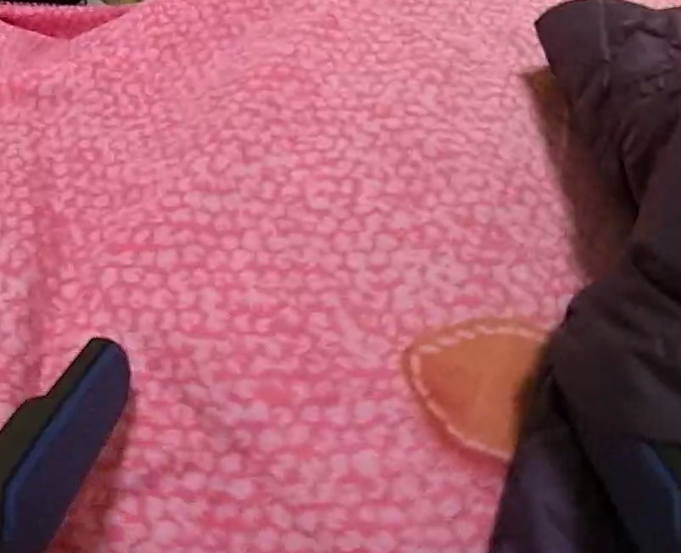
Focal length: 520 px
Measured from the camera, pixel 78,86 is 159 mm away.
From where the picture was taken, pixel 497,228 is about 134 mm away.
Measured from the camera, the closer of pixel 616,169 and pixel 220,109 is pixel 616,169.
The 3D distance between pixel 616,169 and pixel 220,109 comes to 121 mm.
